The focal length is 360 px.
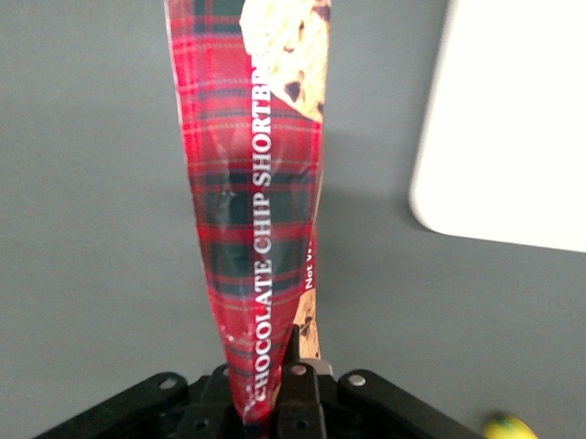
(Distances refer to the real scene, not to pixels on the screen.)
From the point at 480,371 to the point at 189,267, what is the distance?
0.296m

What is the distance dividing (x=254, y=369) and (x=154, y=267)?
257 mm

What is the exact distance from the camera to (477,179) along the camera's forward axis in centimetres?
29.4

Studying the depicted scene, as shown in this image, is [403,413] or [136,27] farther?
[136,27]

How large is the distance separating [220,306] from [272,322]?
12 millimetres

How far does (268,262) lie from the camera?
7.6cm

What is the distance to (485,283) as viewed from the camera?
1.052 feet

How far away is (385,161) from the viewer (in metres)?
0.291

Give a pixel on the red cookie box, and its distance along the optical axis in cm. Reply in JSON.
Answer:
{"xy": [252, 220], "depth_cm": 7.3}

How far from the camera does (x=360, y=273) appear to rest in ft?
1.042

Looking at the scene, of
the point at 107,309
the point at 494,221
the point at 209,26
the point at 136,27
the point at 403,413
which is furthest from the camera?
the point at 107,309

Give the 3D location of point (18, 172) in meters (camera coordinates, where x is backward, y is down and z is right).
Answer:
(-0.293, -0.043, -0.230)

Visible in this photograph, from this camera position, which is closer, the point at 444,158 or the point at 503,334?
the point at 444,158

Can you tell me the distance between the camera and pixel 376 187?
0.297 metres

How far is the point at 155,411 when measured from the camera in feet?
0.325

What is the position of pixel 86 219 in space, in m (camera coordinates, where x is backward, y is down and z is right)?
(-0.303, -0.004, -0.180)

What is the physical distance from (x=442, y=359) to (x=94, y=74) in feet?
1.289

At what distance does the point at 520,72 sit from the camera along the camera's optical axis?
272 millimetres
